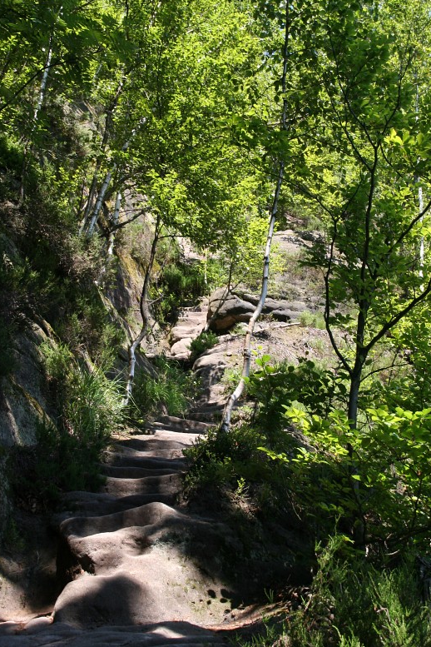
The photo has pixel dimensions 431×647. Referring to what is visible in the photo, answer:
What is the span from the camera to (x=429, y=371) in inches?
166

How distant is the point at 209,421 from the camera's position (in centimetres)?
1108

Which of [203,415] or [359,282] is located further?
[203,415]

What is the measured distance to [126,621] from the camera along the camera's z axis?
3.65 metres

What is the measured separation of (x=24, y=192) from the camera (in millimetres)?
8968

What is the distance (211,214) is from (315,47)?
502cm

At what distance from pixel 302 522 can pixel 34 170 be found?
775 centimetres

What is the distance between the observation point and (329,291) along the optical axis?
14.6ft

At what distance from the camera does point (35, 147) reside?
1036cm

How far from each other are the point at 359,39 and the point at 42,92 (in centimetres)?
753

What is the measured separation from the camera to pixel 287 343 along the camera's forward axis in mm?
15563

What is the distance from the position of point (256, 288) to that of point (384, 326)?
612 inches

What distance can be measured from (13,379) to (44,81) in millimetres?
6769

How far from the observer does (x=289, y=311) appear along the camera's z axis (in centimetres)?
1782

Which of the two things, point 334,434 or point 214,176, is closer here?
point 334,434

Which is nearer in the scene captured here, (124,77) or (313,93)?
(313,93)

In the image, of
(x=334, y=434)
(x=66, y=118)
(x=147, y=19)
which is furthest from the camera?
(x=66, y=118)

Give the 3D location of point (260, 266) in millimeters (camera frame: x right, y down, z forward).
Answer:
(1452, -1845, 16490)

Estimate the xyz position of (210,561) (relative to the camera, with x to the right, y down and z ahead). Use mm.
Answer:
(-49, 2159, 4517)

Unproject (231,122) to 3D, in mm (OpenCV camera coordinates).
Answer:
(147, -1823, 4607)

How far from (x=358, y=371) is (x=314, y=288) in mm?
16731

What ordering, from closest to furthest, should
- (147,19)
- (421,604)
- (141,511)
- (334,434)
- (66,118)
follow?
(421,604)
(334,434)
(141,511)
(147,19)
(66,118)

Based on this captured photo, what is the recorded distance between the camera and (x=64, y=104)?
13.4m
